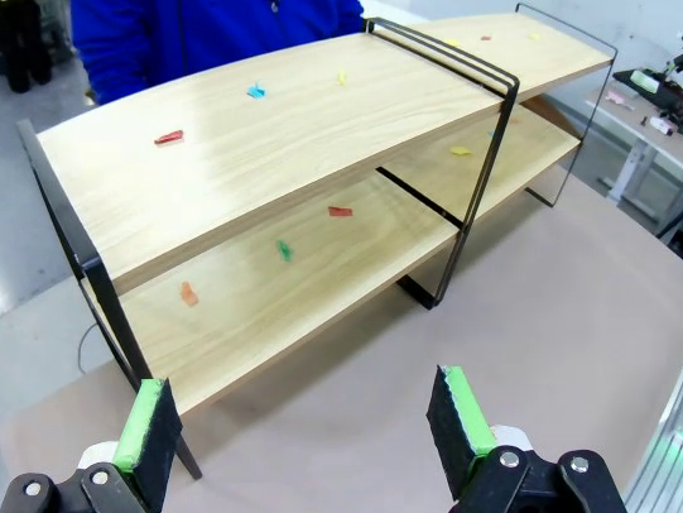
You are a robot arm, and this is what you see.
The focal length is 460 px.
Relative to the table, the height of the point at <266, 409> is 0.0 cm.
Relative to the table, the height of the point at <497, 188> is 15.7 cm.
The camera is 52.2 cm above the table.
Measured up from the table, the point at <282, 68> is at 33.8 cm.
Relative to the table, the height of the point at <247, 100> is 33.9 cm.
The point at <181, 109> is 33.9 cm above the table.
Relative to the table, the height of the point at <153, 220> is 34.0 cm.
